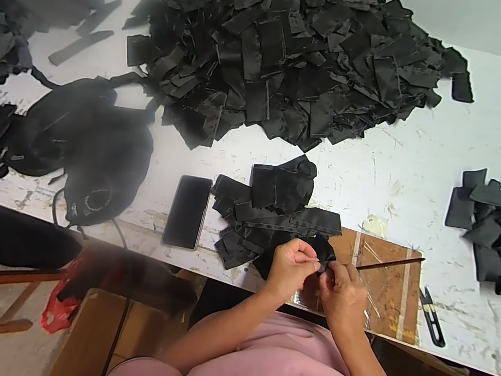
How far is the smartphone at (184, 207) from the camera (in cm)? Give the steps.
Opposite edges: (197, 176), (178, 247)
True size across the view ~ 16.2 cm
Size in pixels = sqrt((197 - 178)**2 + (247 - 176)**2) = 73 px
Focal length ~ 230 px
Depth = focal length * true size / size in pixels = 230 * 16.2 / 73 = 51.0 cm
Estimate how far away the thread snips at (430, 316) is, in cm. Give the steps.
Opposite edges: (424, 286), (442, 347)
True size across the view ~ 12.4 cm
Size in pixels = sqrt((442 - 424)**2 + (347 - 286)**2) = 64 px
Depth = focal length * true size / size in pixels = 230 * 12.4 / 64 = 44.6 cm
